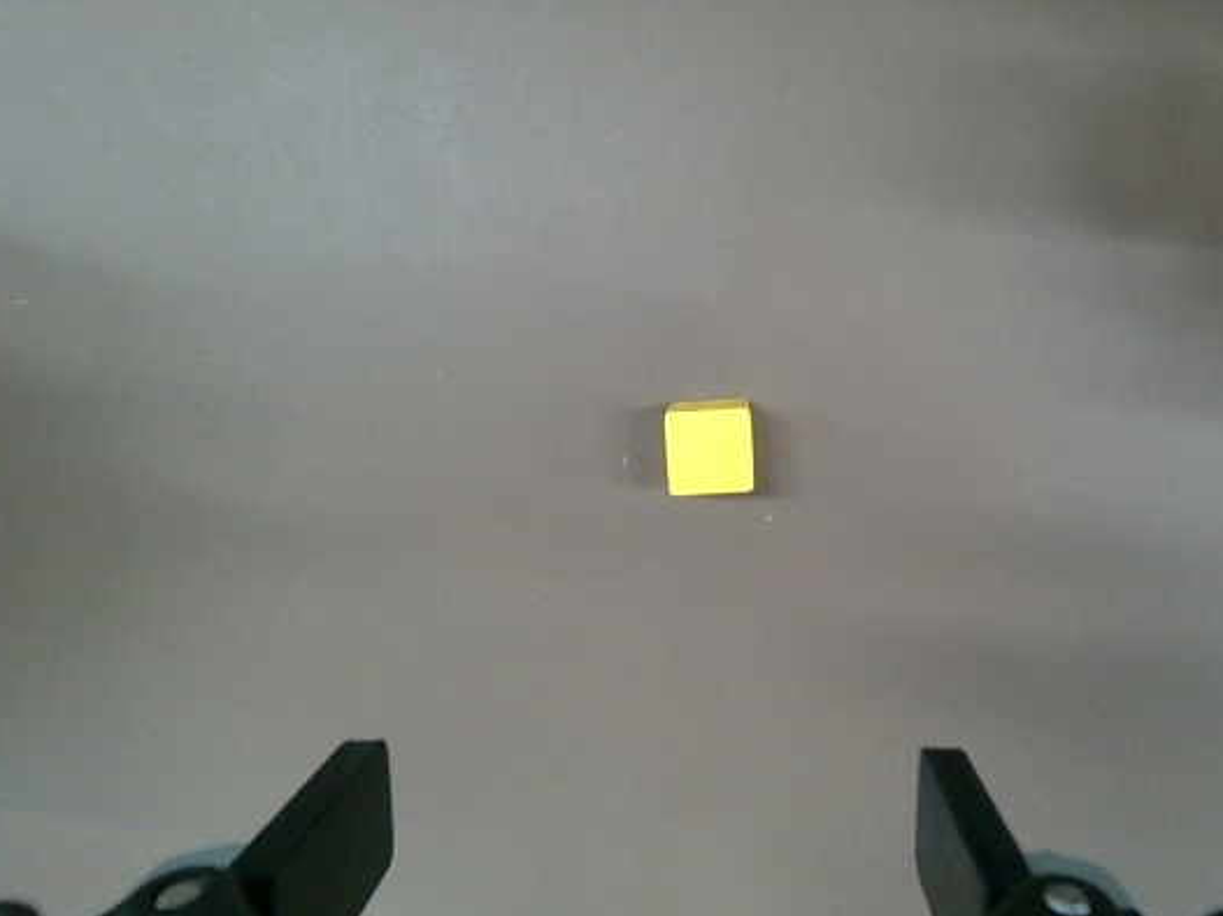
> Please work out how wide the yellow block located at column 710, row 452 is. No need to be exact.
5 cm
